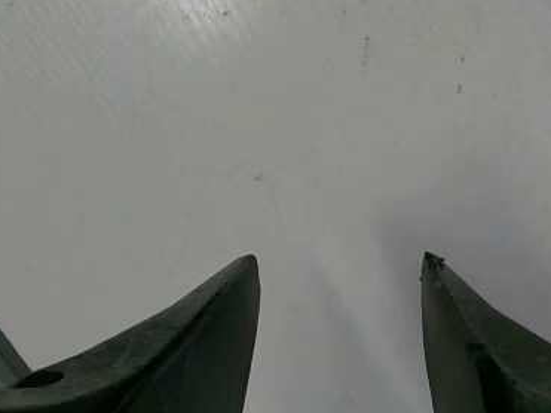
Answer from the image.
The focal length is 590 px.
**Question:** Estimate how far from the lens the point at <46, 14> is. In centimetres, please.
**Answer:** 22.3 cm

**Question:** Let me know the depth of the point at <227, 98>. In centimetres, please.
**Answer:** 21.7 cm

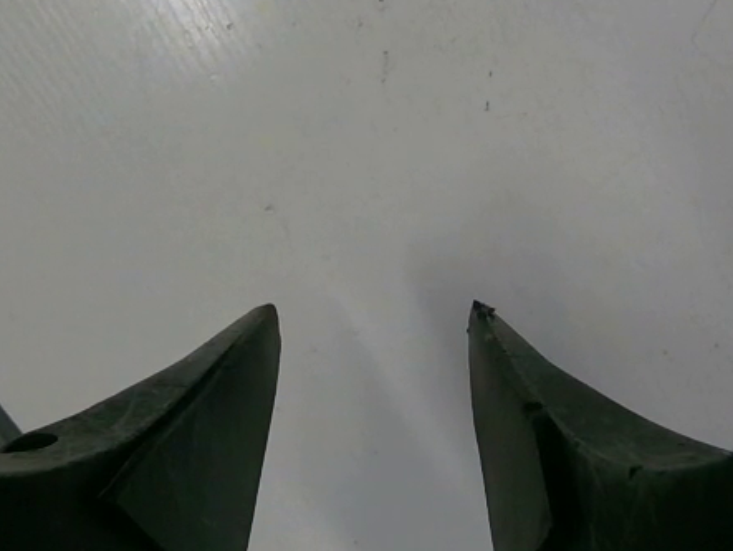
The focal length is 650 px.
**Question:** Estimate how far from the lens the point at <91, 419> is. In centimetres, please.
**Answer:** 8.8 cm

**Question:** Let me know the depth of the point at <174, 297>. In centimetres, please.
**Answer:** 23.8 cm

